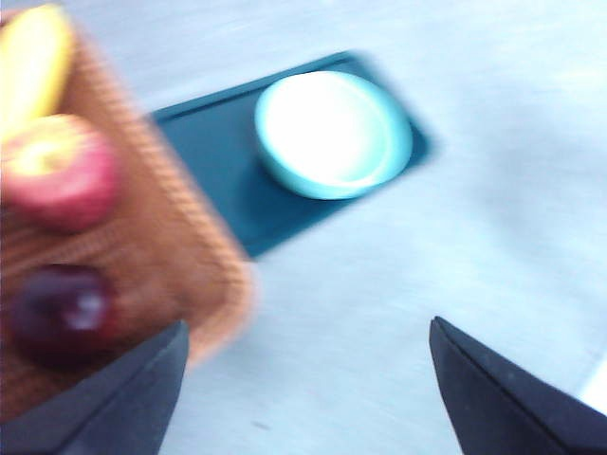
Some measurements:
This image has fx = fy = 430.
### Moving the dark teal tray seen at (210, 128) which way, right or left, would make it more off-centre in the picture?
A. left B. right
A.

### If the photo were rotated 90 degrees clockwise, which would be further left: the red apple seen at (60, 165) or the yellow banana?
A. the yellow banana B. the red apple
B.

